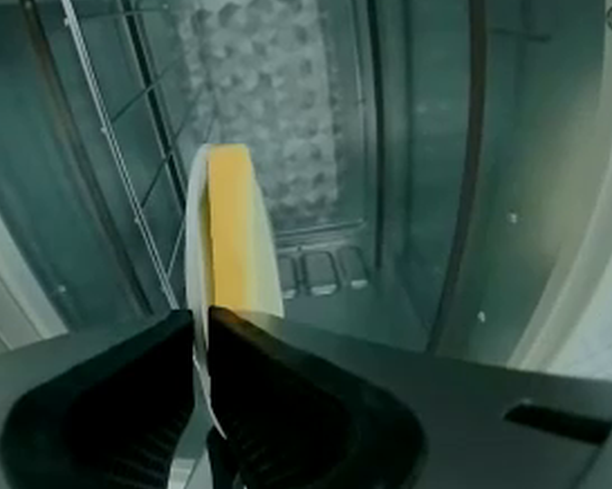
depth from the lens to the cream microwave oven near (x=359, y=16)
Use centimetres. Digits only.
25.5
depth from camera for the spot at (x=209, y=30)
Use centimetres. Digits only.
24.9
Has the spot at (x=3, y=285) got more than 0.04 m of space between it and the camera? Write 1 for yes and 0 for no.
1
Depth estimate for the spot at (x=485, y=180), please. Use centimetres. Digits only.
17.2
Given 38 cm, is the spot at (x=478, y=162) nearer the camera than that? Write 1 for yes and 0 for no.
1
